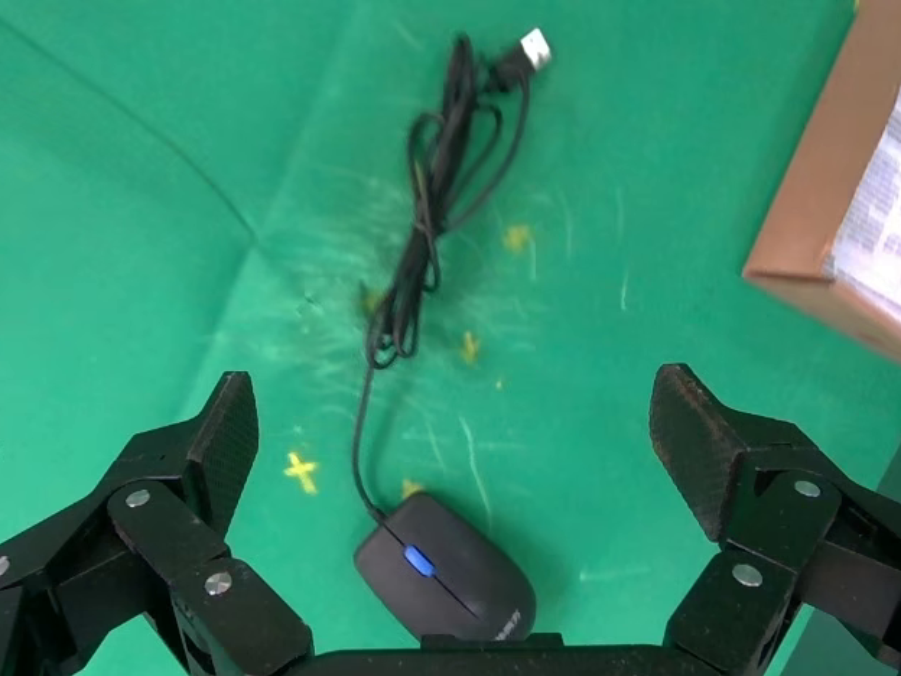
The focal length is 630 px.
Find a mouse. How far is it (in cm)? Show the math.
Pixel: (446, 566)
Edges: (408, 627), (489, 540)
Apparent span = sqrt((489 - 408)**2 + (627 - 540)**2) = 119 px
Physical span ~ 5.7 cm
Depth = focal length * physical span / apparent span = 630 * 5.7 / 119 = 30.2 cm
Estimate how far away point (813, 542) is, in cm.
8.7
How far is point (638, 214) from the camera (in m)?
0.326
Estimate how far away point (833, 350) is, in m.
0.391
